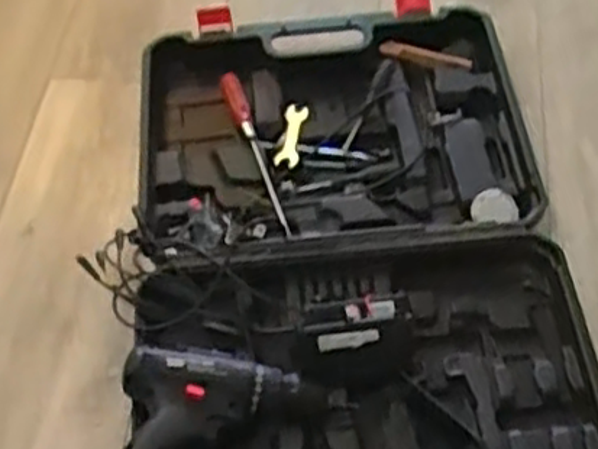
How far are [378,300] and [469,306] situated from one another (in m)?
0.096

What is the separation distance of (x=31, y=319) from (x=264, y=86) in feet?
1.210

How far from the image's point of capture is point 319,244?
0.880 meters

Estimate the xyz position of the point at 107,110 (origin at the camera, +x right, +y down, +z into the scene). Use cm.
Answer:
(-22.6, -13.4, 105.5)

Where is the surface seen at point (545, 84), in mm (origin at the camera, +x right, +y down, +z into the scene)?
(285, -161, 1037)

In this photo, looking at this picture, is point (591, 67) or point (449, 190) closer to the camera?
point (449, 190)

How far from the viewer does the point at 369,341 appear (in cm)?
80.0

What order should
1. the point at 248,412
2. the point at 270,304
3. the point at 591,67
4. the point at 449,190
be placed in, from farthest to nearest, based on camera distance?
the point at 591,67 → the point at 449,190 → the point at 270,304 → the point at 248,412

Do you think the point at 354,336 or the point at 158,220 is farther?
the point at 158,220

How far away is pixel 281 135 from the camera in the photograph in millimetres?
990

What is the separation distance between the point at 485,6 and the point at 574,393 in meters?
0.519

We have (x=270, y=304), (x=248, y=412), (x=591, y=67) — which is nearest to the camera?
(x=248, y=412)

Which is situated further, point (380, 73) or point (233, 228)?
point (380, 73)

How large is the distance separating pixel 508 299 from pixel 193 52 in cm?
45.6

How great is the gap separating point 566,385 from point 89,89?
2.120 ft

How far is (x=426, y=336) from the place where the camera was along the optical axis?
83.1 centimetres

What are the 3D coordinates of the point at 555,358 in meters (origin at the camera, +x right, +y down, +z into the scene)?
(0.234, 0.122, 0.810)

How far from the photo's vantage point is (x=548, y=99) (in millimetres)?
1027

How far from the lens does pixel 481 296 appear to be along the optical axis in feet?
2.801

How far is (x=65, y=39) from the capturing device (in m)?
1.207

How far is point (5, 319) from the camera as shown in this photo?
2.945ft

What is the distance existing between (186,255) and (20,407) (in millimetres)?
213

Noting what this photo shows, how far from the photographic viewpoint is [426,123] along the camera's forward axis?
0.988 m
